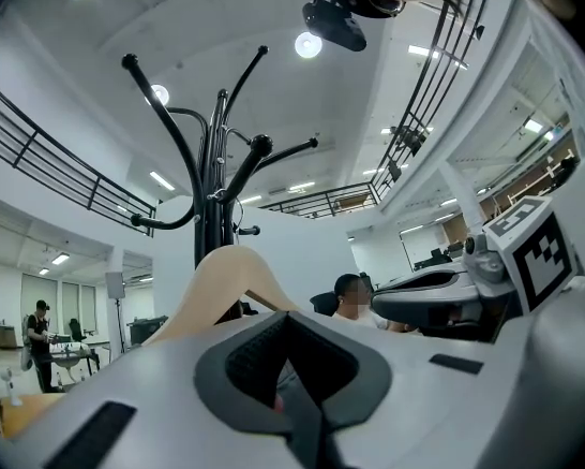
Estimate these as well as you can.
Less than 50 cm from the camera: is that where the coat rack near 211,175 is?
Yes.

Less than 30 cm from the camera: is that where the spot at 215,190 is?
Yes.

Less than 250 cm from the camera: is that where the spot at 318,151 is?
No.

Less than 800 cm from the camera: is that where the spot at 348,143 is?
Yes.

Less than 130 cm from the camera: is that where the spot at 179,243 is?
No.

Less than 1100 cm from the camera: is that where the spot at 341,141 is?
Yes.

